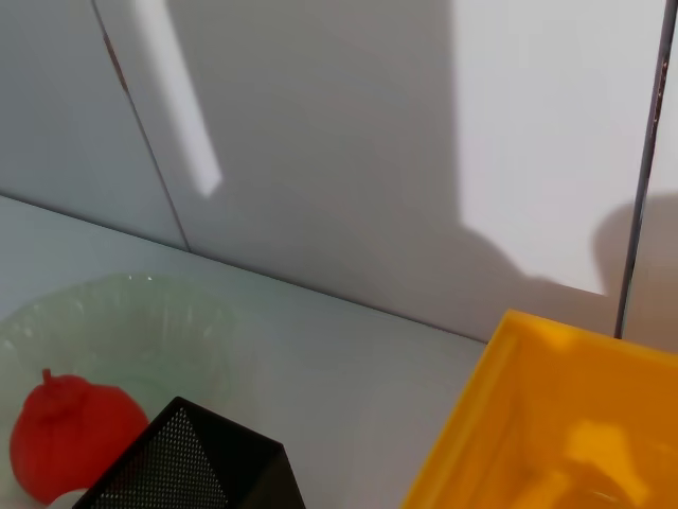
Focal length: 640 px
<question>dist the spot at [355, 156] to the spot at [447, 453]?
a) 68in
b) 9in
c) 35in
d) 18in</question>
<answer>b) 9in</answer>
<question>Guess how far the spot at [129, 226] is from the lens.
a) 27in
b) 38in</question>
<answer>a) 27in</answer>
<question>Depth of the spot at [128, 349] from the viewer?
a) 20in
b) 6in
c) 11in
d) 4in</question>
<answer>a) 20in</answer>
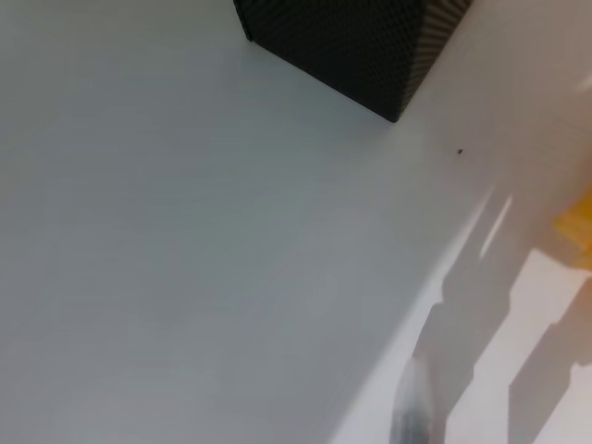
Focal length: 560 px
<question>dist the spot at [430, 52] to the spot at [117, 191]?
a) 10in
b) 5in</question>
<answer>b) 5in</answer>
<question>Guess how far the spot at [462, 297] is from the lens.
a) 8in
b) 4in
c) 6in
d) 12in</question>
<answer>a) 8in</answer>
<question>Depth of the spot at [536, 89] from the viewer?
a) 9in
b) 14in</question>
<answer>a) 9in</answer>
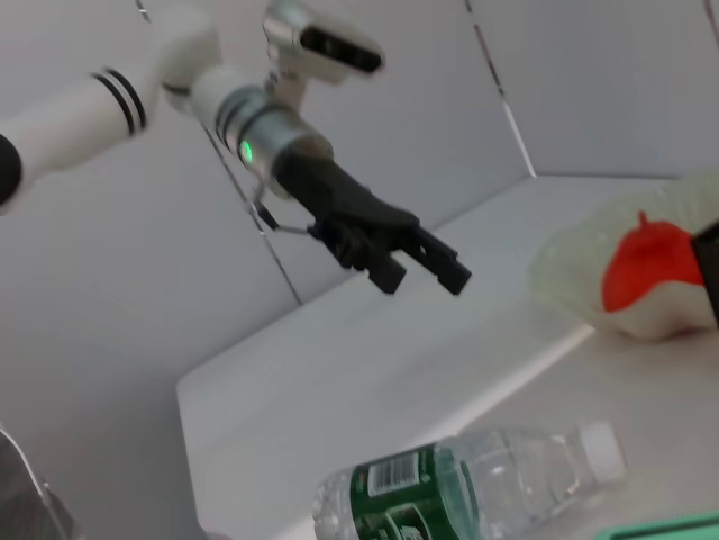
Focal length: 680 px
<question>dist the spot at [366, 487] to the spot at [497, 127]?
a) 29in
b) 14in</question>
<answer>a) 29in</answer>
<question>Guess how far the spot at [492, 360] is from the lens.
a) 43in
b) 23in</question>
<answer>b) 23in</answer>
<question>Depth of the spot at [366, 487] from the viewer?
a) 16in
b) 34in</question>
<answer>a) 16in</answer>
